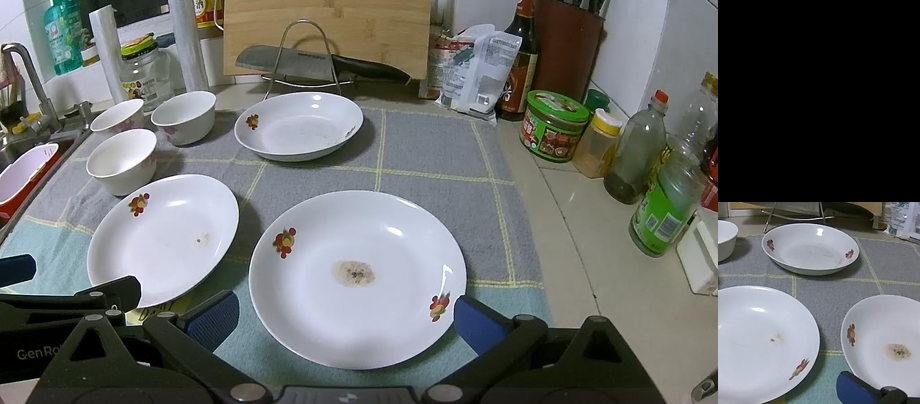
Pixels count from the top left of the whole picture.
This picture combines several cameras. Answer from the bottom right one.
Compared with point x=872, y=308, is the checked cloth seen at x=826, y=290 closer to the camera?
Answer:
No
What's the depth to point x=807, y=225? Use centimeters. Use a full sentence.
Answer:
The distance from the camera to point x=807, y=225 is 51.2 cm.
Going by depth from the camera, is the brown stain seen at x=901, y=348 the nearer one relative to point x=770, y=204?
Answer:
Yes
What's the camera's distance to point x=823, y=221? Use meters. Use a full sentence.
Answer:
The camera sees point x=823, y=221 at a depth of 0.535 m.
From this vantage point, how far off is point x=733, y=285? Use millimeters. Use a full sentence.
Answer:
Point x=733, y=285 has a depth from the camera of 385 mm.
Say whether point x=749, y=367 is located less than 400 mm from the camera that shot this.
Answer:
Yes
